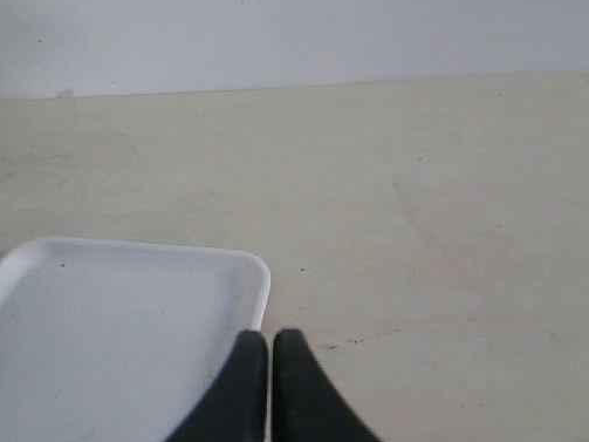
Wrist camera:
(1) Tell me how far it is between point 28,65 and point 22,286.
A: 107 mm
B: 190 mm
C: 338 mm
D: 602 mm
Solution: C: 338 mm
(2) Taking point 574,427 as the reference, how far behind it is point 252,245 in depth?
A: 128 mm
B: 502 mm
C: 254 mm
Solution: A: 128 mm
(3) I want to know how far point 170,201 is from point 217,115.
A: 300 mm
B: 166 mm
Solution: B: 166 mm
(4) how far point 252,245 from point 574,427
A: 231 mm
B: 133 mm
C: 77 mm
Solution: A: 231 mm
